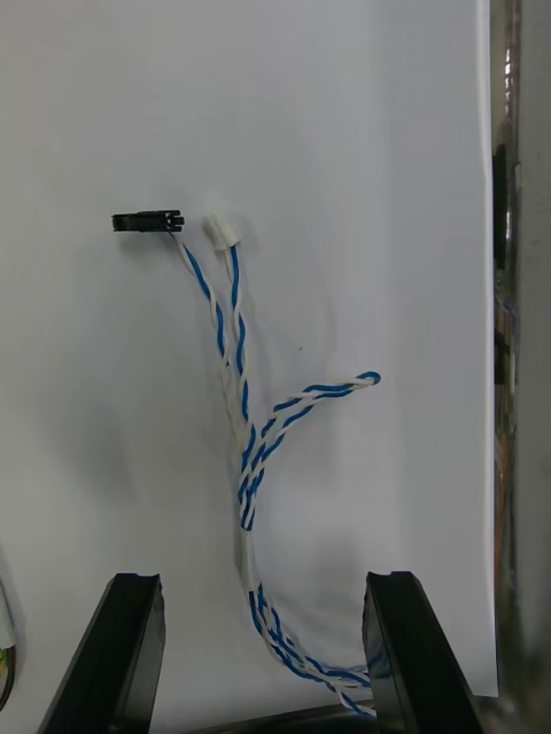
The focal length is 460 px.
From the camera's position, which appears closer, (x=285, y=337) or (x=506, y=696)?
(x=285, y=337)

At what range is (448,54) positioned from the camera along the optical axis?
93 millimetres

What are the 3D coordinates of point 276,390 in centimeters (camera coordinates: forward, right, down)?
(11.5, 0.3, 0.6)

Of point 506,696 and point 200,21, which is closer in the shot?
point 200,21

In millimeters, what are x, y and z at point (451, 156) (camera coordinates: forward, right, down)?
(100, 41, -47)

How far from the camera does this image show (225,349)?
4.35 inches

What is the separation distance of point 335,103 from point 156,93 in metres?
0.037

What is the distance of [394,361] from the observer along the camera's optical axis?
11.5 cm

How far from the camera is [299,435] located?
0.120 meters

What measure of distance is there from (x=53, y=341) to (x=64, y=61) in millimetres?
59

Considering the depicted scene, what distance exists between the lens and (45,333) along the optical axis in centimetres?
10.7

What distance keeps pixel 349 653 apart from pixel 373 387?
0.093m

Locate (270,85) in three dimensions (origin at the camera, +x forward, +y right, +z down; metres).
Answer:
(0.093, 0.001, -0.058)

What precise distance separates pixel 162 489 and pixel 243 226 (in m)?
0.071

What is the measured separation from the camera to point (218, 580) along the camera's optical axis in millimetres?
133

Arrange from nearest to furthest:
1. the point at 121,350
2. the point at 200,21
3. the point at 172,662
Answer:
1. the point at 200,21
2. the point at 121,350
3. the point at 172,662

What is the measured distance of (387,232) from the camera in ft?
0.342

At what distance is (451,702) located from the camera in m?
0.070

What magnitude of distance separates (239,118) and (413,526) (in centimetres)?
11.6

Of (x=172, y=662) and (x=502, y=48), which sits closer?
(x=502, y=48)

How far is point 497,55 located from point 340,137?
3.6 centimetres

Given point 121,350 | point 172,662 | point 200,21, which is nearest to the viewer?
point 200,21

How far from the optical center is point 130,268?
10.3 cm
